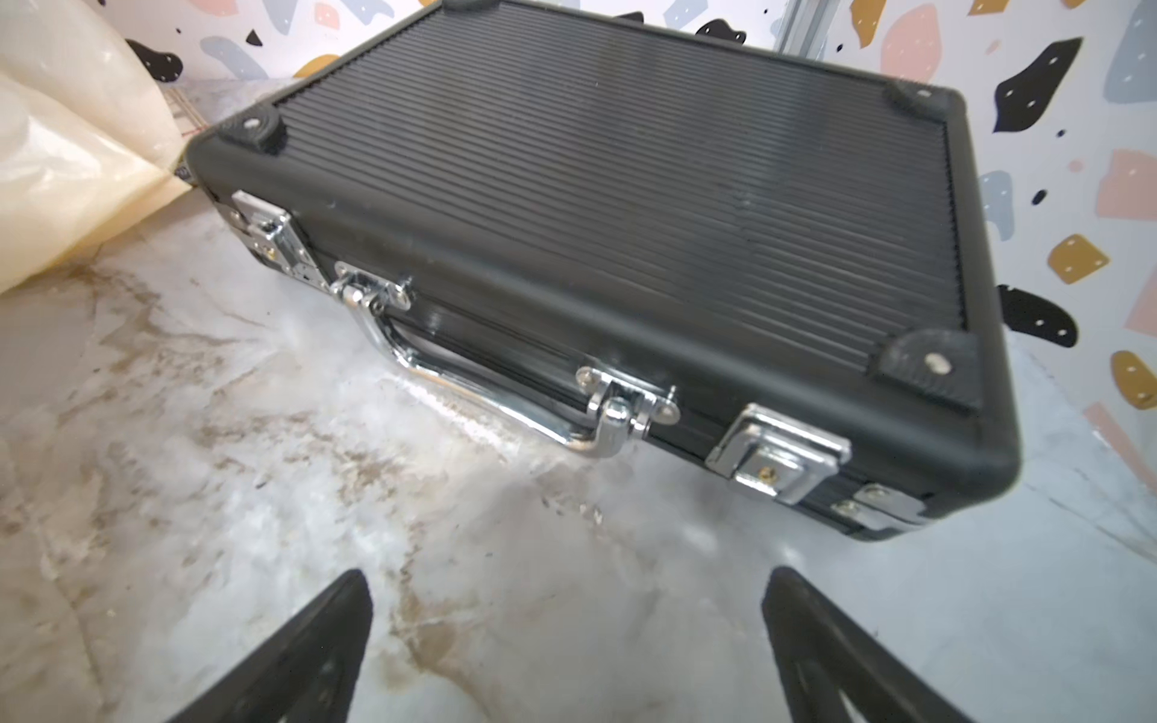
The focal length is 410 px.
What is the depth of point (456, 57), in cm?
20.1
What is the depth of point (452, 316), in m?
0.146
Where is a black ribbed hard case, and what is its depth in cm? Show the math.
Location: (693, 209)
Edges: (331, 66), (1005, 357)
Size in the image = √((1005 − 331)² + (357 − 66)²) = 734 px
Actual size ≈ 28.0 cm
Depth = focal length × actual size / size in the image = 410 × 28.0 / 734 = 15.6 cm
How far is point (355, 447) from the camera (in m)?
0.160
